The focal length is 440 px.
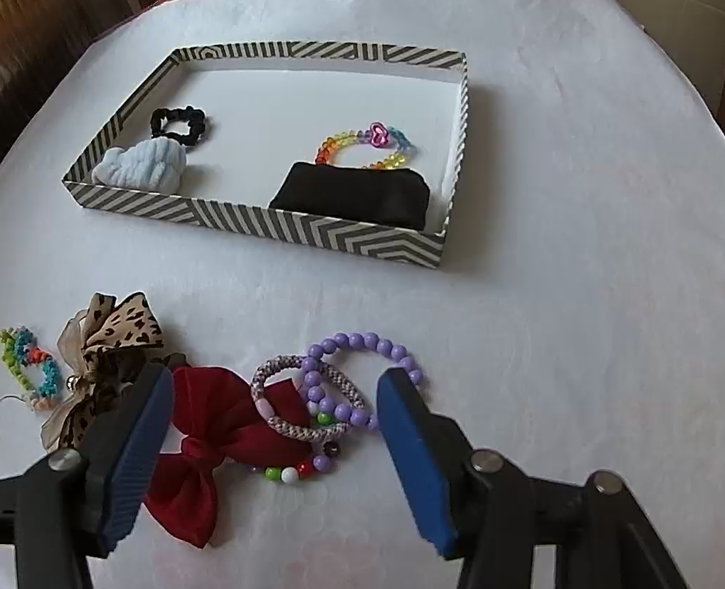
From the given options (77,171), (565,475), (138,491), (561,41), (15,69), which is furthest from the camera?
(15,69)

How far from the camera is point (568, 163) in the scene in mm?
336

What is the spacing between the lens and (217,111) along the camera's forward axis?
394 mm

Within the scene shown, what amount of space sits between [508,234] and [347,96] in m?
0.207

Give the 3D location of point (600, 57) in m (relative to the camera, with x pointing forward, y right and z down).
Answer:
(0.399, 0.295, -0.260)

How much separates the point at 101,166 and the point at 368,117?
243mm

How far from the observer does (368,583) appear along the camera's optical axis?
0.196m

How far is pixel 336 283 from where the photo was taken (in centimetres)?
28.9

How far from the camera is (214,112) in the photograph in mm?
395

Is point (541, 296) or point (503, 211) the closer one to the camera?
point (541, 296)

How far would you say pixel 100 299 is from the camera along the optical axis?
0.834ft

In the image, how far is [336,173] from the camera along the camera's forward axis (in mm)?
300

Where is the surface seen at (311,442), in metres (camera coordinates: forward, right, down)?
(0.232, -0.026, 0.082)

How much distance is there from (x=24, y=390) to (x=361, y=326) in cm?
25.4

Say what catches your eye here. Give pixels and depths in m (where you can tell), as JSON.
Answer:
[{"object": "pale blue scrunchie", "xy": [145, 168], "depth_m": 0.309}, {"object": "red bow", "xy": [213, 452], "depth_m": 0.211}, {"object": "black scrunchie", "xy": [181, 126]}, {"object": "black pouch", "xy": [355, 200], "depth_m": 0.286}, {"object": "rainbow bracelet", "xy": [369, 146]}, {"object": "striped tray", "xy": [291, 221], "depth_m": 0.280}]

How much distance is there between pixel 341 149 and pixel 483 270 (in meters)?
0.157

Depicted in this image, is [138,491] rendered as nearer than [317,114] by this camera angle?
Yes

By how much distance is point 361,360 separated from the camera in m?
0.260
